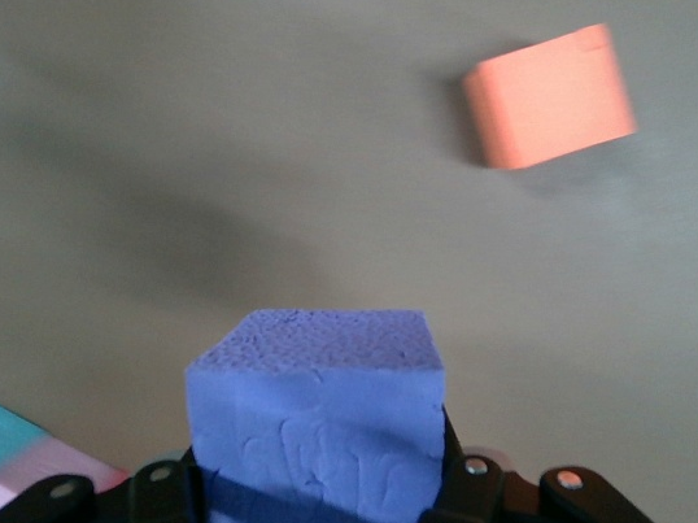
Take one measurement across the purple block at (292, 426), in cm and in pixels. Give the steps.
Real size ≈ 6.0 cm
Opposite edges: (191, 426), (443, 426)
Size in pixels = 443 - 191 = 252 px
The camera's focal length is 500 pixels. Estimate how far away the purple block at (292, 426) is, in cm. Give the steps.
Distance = focal length · real size / size in pixels = 500 · 6.0 / 252 = 11.9 cm
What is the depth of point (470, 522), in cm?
8.8
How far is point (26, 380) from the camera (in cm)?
36.5
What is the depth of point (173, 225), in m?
0.342
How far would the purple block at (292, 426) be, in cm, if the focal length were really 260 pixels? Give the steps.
Distance = focal length · real size / size in pixels = 260 · 6.0 / 252 = 6.2 cm
